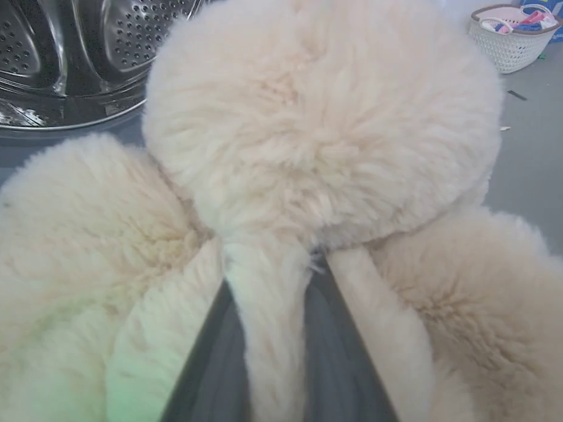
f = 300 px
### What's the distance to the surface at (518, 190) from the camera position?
Close to 67 centimeters.

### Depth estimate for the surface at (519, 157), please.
It's about 74 centimeters away.

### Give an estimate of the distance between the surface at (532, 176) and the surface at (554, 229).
~17 centimeters

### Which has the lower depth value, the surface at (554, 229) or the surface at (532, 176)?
Closer: the surface at (554, 229)

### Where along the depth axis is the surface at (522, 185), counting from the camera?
Approximately 68 centimeters.

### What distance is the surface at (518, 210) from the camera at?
Somewhere near 63 centimeters.

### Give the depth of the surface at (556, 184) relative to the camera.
Looks like 67 centimeters.

